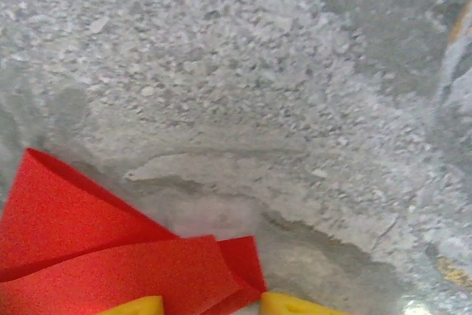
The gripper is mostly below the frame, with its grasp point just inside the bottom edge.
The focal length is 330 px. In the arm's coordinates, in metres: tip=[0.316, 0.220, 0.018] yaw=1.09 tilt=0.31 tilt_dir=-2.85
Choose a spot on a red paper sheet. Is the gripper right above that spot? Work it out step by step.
Red paper sheet: at (74, 253)
Going straight down, the gripper lands at: (214, 310)
Gap right in the image ≈ -0.042 m
Gap up in the image ≈ 0.015 m
Image right, in the arm's axes = (cos(yaw), sin(yaw)) = (cos(1.09), sin(1.09)) = (0.462, 0.887)
Image up, in the arm's axes = (-sin(yaw), cos(yaw)) = (-0.887, 0.462)
Move = gap right × image right + gap up × image up = -0.042 × (0.462, 0.887) + 0.015 × (-0.887, 0.462) = (-0.033, -0.030) m
Target = tip + move = (0.316, 0.220) + (-0.033, -0.030) = (0.283, 0.190) m
Distance to move = √((-0.033)² + (-0.030)²) = 0.045 m
Lined up (within 0.02 m)? 0.045 ≥ 0.02, so no
